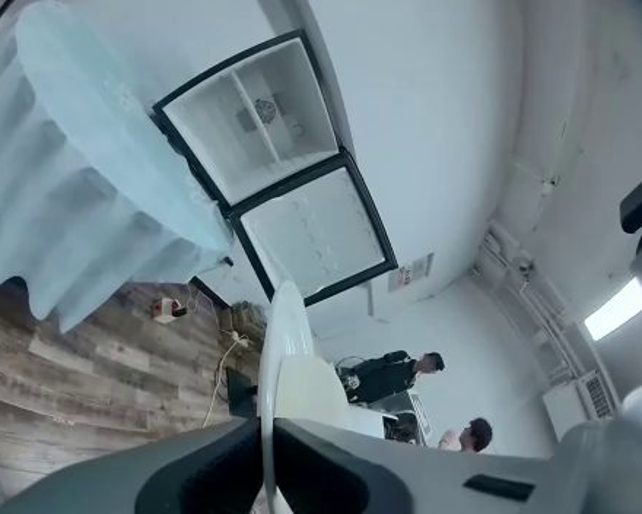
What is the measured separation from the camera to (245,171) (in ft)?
2.835

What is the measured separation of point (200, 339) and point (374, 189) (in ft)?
5.181

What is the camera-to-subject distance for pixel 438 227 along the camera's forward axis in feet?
6.535

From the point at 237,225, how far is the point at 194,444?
702 mm

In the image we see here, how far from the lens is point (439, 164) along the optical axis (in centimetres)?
150.5

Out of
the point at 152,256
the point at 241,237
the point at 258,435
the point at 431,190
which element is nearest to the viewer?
the point at 258,435

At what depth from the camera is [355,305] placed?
2.504 m

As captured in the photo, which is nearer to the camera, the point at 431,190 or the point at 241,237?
the point at 241,237

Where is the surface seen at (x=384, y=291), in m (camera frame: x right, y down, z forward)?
(0.713, 0.365, 2.457)

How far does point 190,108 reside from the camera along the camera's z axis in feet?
2.109

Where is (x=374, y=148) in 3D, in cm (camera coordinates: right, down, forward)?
(31.3, -62.2, 125.9)

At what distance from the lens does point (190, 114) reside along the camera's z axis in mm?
654

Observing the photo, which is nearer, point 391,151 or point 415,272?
point 391,151

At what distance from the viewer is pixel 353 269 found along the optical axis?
74.9cm

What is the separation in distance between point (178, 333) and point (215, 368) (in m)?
0.410

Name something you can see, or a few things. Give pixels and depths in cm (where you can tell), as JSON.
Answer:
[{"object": "black-framed fridge", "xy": [288, 177], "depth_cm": 73.1}, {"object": "plate", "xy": [282, 355]}]

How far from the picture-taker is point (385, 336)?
273.2cm

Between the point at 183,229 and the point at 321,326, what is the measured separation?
2380 mm
